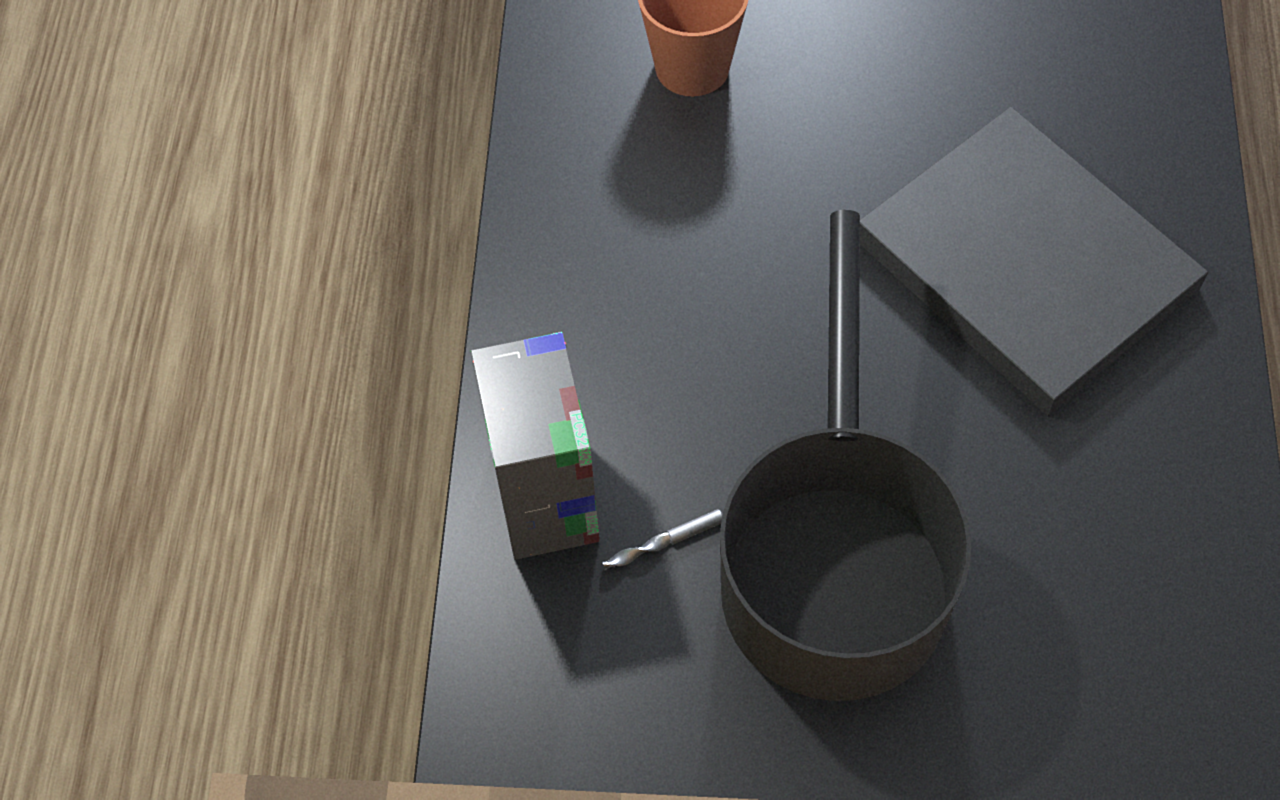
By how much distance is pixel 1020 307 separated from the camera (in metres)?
1.37

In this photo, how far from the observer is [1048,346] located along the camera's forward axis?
1.35 meters

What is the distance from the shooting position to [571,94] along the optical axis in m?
1.51

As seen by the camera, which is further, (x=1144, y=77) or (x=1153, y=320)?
(x=1144, y=77)

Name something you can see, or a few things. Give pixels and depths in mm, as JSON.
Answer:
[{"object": "cup", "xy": [692, 52], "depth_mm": 1440}]

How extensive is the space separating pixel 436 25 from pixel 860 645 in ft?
4.92

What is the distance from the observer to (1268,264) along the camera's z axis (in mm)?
2303

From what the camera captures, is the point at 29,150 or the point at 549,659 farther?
the point at 29,150

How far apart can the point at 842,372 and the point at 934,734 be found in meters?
0.26

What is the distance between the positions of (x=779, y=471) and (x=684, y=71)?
1.249 feet

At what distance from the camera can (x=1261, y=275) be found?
7.530 ft

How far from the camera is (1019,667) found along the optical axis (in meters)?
1.26

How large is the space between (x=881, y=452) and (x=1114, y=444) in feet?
0.67

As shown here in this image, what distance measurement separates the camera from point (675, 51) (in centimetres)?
144.4

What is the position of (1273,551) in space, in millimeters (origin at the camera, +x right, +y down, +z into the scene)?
(463, 111, 1301)

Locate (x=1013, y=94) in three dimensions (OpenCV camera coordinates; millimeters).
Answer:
(315, -257, 1501)

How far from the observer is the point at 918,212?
1.41 meters

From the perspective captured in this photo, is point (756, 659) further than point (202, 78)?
No
